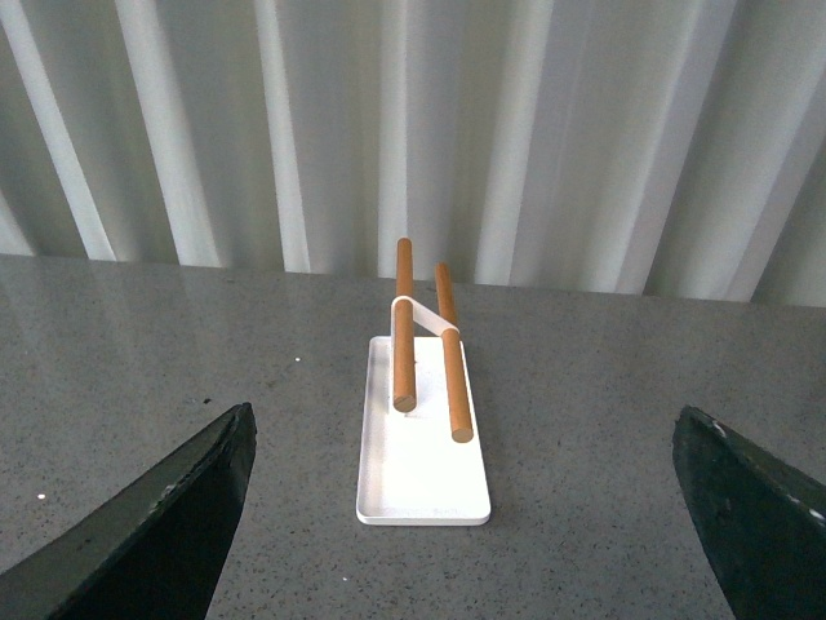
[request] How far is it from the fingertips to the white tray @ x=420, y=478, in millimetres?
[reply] Approximately 355 mm
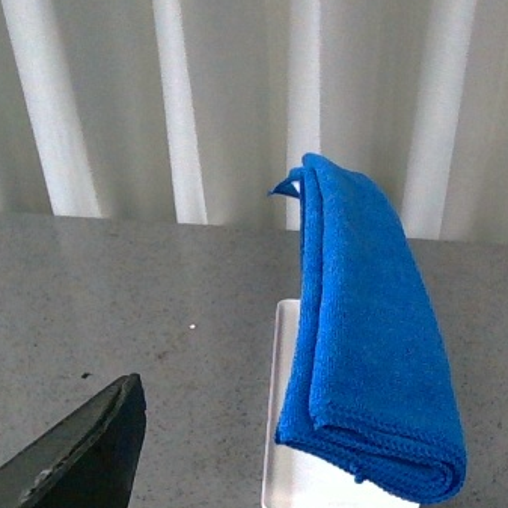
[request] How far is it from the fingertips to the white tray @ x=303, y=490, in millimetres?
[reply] Approximately 341 mm
